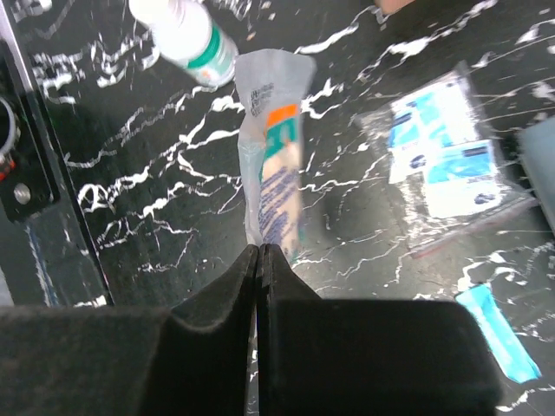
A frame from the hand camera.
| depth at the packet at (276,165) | 14.0 cm |
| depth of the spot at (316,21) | 28.4 cm |
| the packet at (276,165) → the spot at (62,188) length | 31.6 cm |
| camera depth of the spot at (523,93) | 24.7 cm |
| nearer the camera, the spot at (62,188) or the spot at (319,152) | the spot at (319,152) |
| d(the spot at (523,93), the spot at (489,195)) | 7.8 cm |
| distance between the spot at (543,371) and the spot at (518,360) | 1.8 cm |
